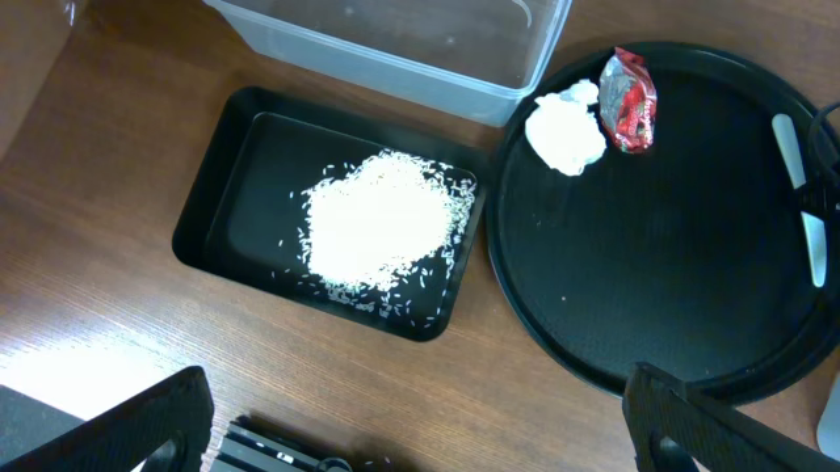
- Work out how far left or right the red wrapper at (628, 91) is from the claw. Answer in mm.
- That's 199 millimetres to the right.
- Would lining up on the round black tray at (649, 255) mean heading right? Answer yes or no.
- yes
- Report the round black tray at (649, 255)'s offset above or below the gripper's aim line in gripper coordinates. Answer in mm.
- Shift 129 millimetres down.
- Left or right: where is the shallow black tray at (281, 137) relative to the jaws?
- My answer: left.
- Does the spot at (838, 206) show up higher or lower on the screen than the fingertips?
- The spot at (838, 206) is higher in the photo.
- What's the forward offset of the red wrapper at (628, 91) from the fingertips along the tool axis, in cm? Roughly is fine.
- I'd say 36 centimetres.
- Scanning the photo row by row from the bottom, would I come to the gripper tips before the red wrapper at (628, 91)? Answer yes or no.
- Yes.
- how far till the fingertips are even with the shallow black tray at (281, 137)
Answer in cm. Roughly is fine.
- 38 centimetres from the fingertips.
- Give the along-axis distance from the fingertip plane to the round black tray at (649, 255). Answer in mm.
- I'd say 299 millimetres.
